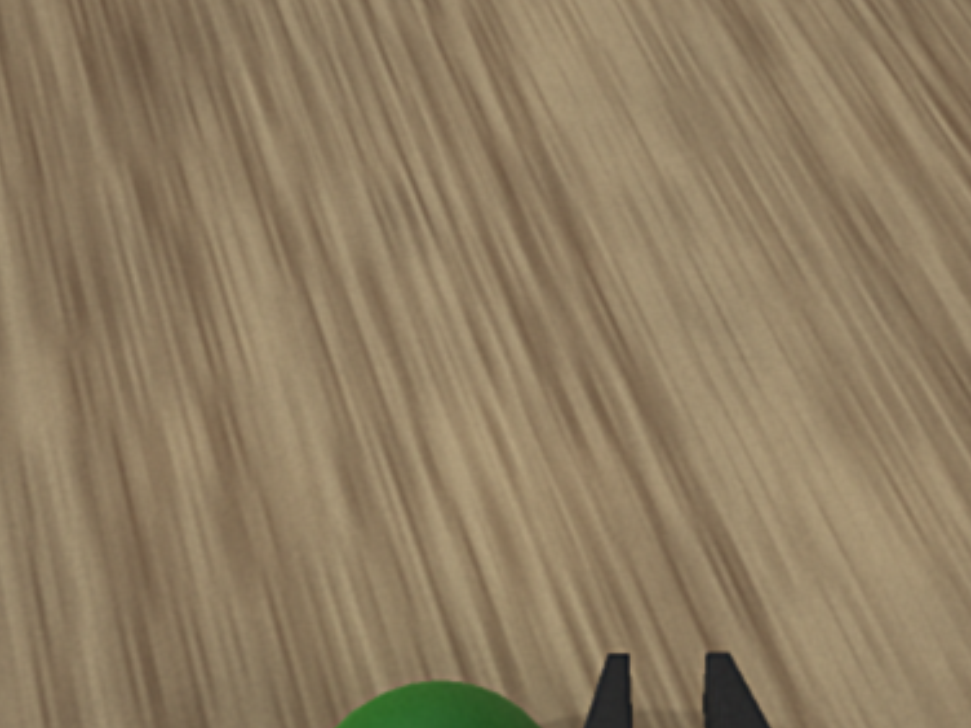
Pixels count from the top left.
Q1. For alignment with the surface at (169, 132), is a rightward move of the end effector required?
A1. no

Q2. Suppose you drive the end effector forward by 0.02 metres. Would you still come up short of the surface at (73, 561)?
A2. yes

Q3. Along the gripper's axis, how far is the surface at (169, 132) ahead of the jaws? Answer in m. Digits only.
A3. 0.105

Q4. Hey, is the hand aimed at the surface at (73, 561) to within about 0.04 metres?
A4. no

